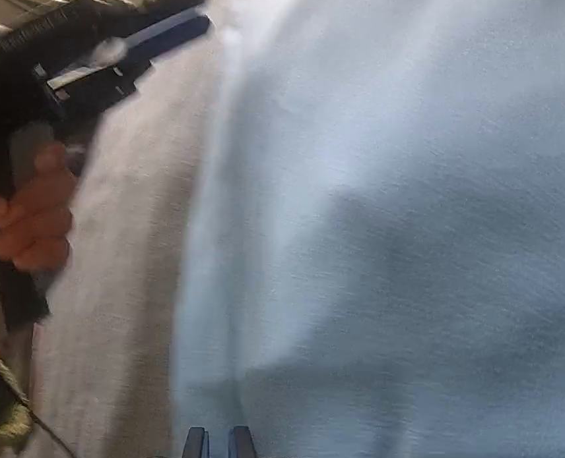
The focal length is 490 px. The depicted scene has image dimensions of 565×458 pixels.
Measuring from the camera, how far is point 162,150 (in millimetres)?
344

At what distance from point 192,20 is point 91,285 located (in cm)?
22.0

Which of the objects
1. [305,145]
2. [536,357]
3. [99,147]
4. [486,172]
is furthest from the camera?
[99,147]

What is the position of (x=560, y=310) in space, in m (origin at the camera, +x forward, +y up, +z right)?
(0.084, -0.013, 0.055)

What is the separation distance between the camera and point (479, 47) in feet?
0.401

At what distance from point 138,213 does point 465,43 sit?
0.848 ft

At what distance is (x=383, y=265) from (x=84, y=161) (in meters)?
0.578

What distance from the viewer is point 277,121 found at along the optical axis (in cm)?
18.8

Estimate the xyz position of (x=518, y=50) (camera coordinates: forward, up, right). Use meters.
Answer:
(0.112, 0.049, 0.061)

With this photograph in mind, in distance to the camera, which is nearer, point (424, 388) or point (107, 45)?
point (424, 388)

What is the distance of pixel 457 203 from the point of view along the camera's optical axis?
0.364 feet

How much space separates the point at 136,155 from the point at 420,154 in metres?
0.318

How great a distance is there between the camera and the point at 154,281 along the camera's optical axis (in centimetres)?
26.7

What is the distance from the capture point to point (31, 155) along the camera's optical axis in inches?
9.65

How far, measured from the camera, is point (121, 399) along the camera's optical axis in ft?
0.816

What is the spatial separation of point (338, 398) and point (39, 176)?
0.210 metres

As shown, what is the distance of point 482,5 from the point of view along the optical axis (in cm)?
12.7

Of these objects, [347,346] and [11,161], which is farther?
[11,161]

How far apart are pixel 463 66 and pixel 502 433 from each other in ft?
0.302

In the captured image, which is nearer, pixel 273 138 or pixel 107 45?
pixel 273 138

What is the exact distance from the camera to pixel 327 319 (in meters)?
0.121

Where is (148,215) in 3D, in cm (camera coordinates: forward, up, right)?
(31.4, 1.0, -8.6)

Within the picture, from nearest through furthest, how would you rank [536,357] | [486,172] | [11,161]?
[536,357], [486,172], [11,161]
